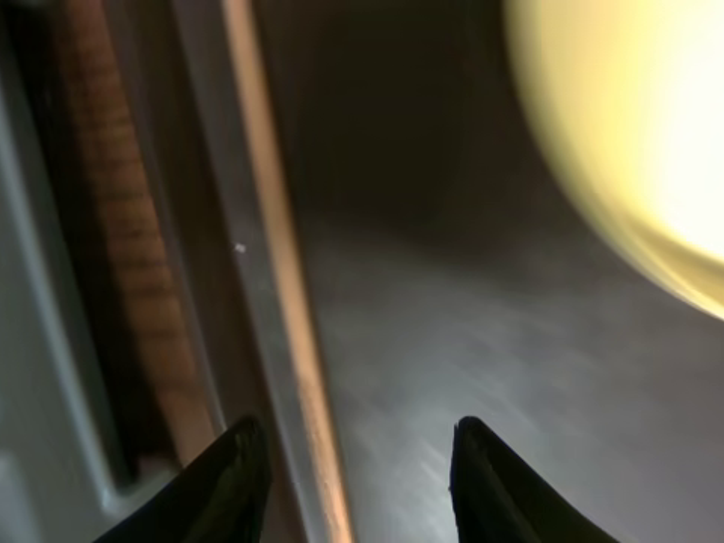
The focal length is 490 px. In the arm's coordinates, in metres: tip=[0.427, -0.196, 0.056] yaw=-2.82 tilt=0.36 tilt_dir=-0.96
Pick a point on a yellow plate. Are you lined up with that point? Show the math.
Yellow plate: pixel (674, 88)
Going straight down, the gripper lands at: (368, 360)
Gap right in the image ≈ 0.079 m
Gap up in the image ≈ 0.078 m
Image right, in the arm's axes = (cos(yaw), sin(yaw)) = (cos(-2.82), sin(-2.82)) = (-0.949, -0.316)
Image up, in the arm's axes = (-sin(yaw), cos(yaw)) = (0.316, -0.949)
Move = gap right · image right + gap up · image up = 0.079 · (-0.949, -0.316) + 0.078 · (0.316, -0.949) = (-0.050, -0.099) m
Target = tip + move = (0.427, -0.196) + (-0.050, -0.099) = (0.377, -0.295) m
Distance to move = √((-0.050)² + (-0.099)²) = 0.111 m
Lined up (within 0.02 m)? 0.111 ≥ 0.02, so no
